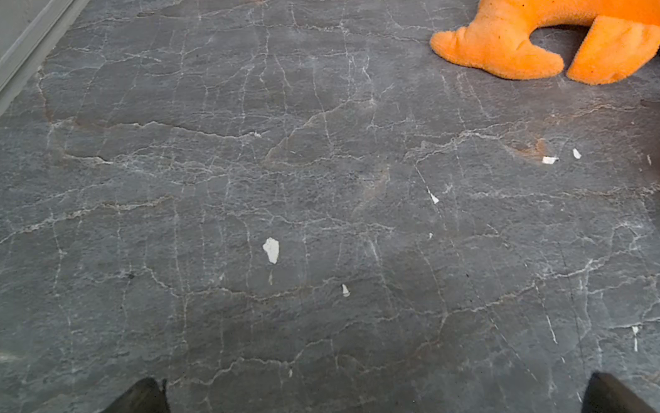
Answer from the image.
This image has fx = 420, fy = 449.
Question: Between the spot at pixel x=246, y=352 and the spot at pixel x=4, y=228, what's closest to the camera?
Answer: the spot at pixel x=246, y=352

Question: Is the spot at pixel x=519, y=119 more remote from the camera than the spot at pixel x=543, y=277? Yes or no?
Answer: yes

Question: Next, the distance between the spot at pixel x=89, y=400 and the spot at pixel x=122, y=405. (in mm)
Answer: about 80 millimetres

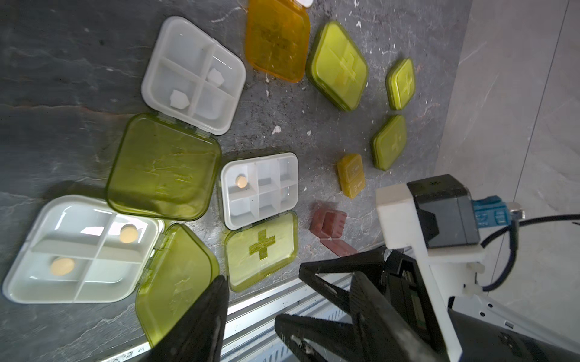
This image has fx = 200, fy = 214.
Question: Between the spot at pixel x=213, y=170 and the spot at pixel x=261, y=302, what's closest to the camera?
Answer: the spot at pixel x=213, y=170

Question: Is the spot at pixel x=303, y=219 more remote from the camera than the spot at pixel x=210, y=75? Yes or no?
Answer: yes

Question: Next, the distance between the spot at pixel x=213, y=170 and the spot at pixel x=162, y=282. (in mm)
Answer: about 89 millimetres

